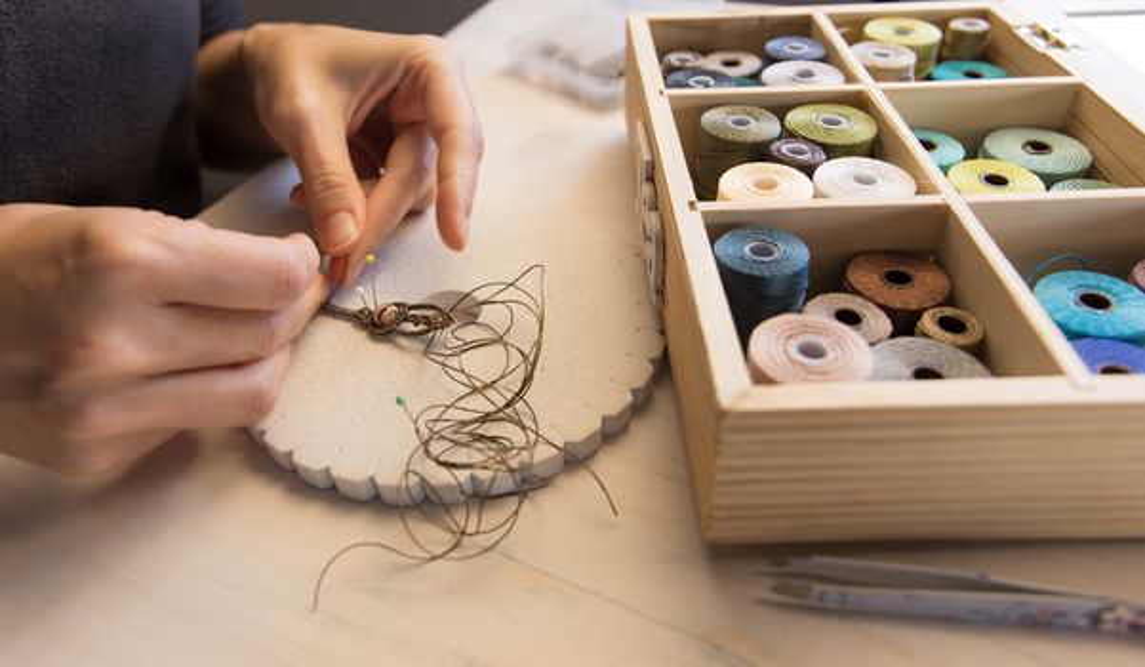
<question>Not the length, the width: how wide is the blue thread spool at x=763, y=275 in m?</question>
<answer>0.030 meters</answer>
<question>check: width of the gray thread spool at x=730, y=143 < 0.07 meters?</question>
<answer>yes</answer>
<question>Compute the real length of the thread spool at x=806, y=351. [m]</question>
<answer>0.038 meters</answer>
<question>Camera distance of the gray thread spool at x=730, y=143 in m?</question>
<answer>0.456 meters</answer>
